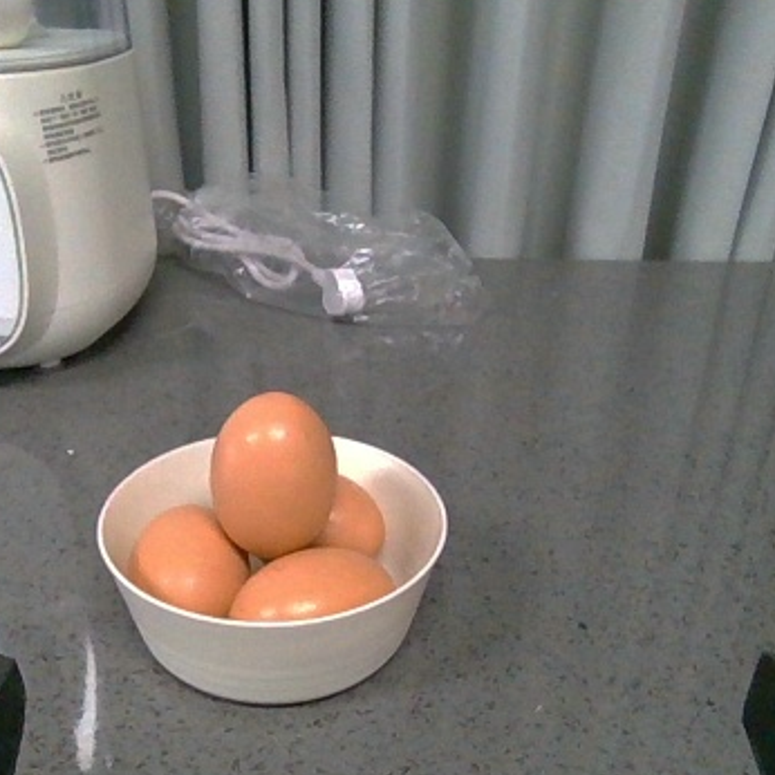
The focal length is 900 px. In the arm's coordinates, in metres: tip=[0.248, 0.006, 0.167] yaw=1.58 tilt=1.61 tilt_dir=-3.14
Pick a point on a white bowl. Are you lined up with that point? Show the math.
White bowl: at (236, 659)
Where the gripper would land if lowered vertically: below the image
Gap right in the image ≈ -0.028 m
Gap up in the image ≈ 0.133 m
Image right, in the arm's axes = (cos(yaw), sin(yaw)) = (cos(1.58), sin(1.58)) = (-0.009, 1.000)
Image up, in the arm's axes = (-sin(yaw), cos(yaw)) = (-1.000, -0.009)
Move = gap right · image right + gap up · image up = -0.028 · (-0.009, 1.000) + 0.133 · (-1.000, -0.009) = (-0.133, -0.029) m
Target = tip + move = (0.248, 0.006) + (-0.133, -0.029) = (0.115, -0.023) m
Distance to move = √((-0.133)² + (-0.029)²) = 0.136 m
Lined up (within 0.02 m)? 0.136 ≥ 0.02, so no
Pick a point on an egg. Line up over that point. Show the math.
Egg: at (276, 462)
Where the gripper would land if lowered vertically: below the image
Gap right in the image ≈ -0.014 m
Gap up in the image ≈ 0.174 m
Image right, in the arm's axes = (cos(yaw), sin(yaw)) = (cos(1.58), sin(1.58)) = (-0.009, 1.000)
Image up, in the arm's axes = (-sin(yaw), cos(yaw)) = (-1.000, -0.009)
Move = gap right · image right + gap up · image up = -0.014 · (-0.009, 1.000) + 0.174 · (-1.000, -0.009) = (-0.174, -0.016) m
Target = tip + move = (0.248, 0.006) + (-0.174, -0.016) = (0.074, -0.010) m
Distance to move = √((-0.174)² + (-0.016)²) = 0.175 m
Lined up before moving (within 0.02 m)? 0.175 ≥ 0.02, so no
